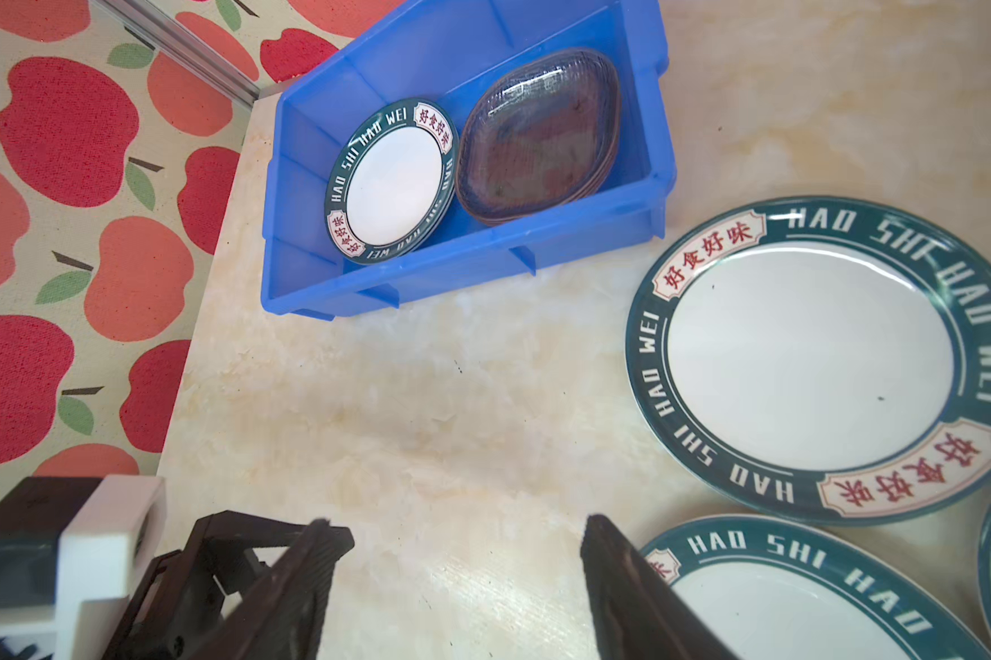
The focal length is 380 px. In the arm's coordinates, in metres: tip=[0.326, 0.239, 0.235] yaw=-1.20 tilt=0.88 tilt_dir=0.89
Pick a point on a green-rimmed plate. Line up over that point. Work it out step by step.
Green-rimmed plate: pixel (390, 181)
Where the gripper would land: (607, 468)
Error right in the picture ≈ -0.197 m
Error up in the picture ≈ 0.280 m
Picture right, in the arm's axes = (cos(yaw), sin(yaw)) = (cos(-1.20), sin(-1.20)) = (0.362, -0.932)
Picture up, in the arm's axes = (-sin(yaw), cos(yaw)) = (0.932, 0.362)
Move = error right × picture right + error up × picture up = -0.197 × (0.362, -0.932) + 0.280 × (0.932, 0.362) = (0.190, 0.285) m
Target = tip + move = (0.326, 0.239) + (0.190, 0.285) = (0.516, 0.524) m
Distance to move = √(0.190² + 0.285²) = 0.343 m
Lined up already (within 0.02 m)? 0.343 ≥ 0.02, so no
